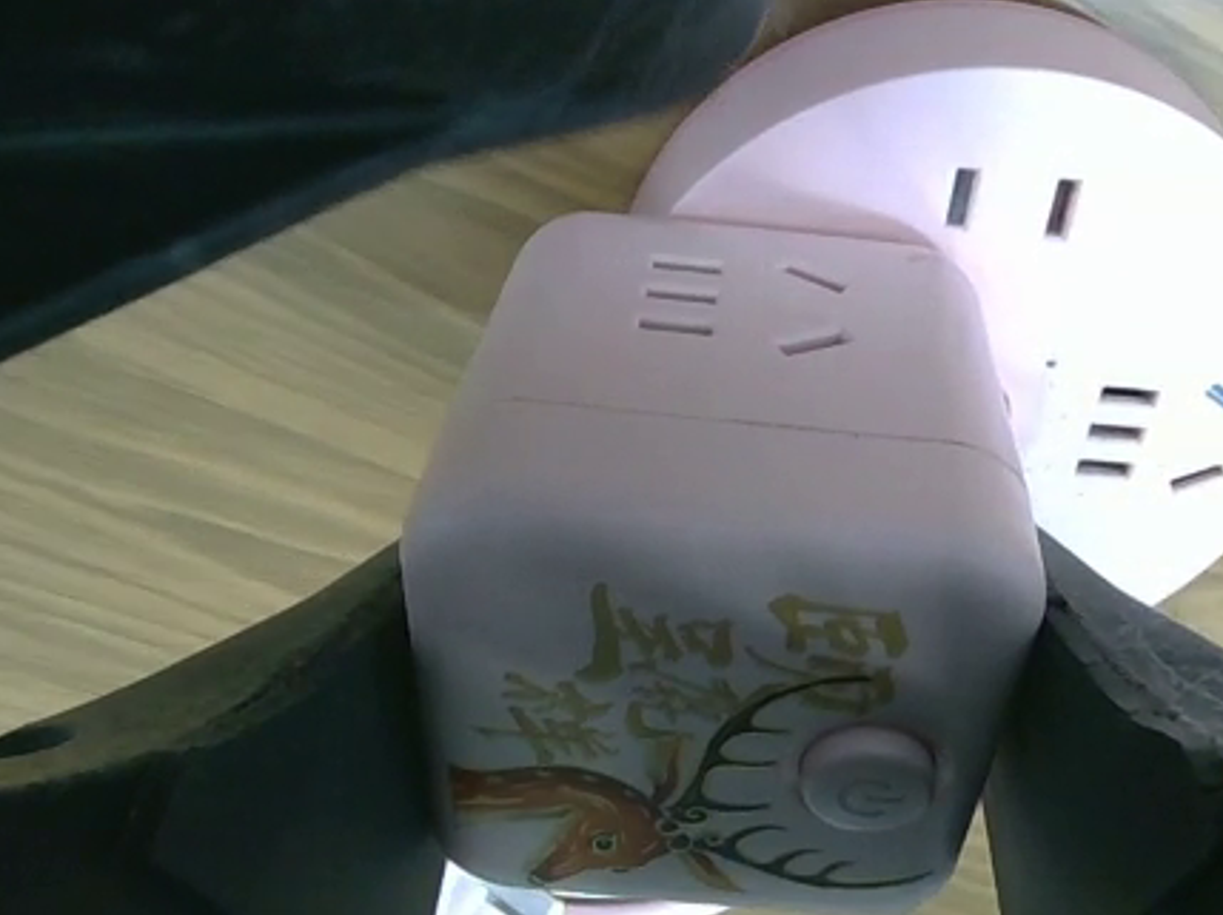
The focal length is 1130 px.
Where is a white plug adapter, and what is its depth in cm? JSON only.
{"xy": [722, 565], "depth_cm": 9.6}
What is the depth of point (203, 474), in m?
0.187
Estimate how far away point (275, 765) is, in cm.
8.2
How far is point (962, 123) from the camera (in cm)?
13.6
